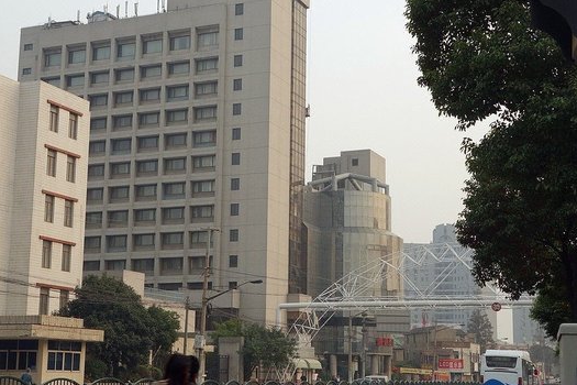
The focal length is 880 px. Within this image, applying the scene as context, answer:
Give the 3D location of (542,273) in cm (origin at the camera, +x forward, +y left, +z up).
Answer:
(2284, -661, -210)

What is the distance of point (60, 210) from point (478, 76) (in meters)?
54.9

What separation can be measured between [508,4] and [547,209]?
13.2 ft

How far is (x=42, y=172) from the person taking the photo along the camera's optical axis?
6469 cm

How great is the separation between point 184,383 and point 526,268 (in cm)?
1691

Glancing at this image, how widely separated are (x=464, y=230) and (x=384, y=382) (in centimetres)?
3396

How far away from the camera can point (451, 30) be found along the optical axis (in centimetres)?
1719

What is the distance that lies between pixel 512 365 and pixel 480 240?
3305cm

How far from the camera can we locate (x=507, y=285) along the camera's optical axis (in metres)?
24.0

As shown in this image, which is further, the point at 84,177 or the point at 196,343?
the point at 84,177

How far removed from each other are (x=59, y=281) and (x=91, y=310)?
321 centimetres

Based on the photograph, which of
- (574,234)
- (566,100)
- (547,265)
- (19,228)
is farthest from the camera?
(19,228)

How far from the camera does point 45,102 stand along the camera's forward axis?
65644 millimetres

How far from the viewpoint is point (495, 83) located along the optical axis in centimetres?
1566

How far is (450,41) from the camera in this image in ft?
57.2

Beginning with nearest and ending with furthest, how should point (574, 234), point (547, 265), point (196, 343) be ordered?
1. point (574, 234)
2. point (547, 265)
3. point (196, 343)

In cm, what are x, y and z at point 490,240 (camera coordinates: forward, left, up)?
(2049, -472, -112)

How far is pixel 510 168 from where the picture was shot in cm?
1567

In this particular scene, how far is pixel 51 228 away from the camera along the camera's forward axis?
65.3 metres

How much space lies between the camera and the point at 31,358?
51618mm

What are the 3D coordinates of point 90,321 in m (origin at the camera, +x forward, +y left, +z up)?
(64.36, 14.41, -9.41)

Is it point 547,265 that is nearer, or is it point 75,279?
point 547,265

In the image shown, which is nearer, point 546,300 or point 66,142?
point 546,300
